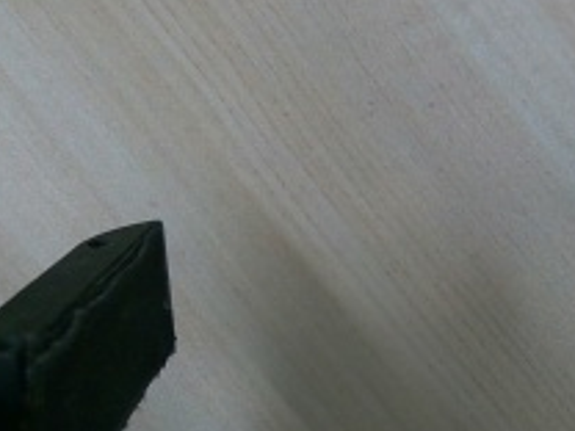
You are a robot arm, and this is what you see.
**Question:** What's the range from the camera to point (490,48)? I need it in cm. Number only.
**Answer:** 12.8

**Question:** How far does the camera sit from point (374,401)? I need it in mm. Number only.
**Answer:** 127

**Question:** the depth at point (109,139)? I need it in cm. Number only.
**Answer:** 13.2

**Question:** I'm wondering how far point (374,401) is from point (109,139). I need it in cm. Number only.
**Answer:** 7.9

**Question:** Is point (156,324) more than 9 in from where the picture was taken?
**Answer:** nope

